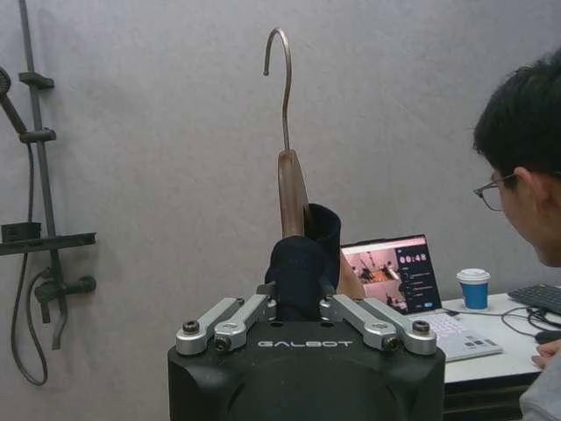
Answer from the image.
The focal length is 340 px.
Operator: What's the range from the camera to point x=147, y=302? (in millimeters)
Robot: 1203 mm.
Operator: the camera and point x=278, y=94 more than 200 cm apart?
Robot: No.
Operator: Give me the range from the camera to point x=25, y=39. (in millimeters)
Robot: 1136 mm.
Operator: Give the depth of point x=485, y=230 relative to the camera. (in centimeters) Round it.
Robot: 119 cm.
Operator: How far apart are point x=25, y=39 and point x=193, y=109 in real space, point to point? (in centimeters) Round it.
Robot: 59 cm.
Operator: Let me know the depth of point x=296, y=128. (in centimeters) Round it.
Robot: 119 cm.
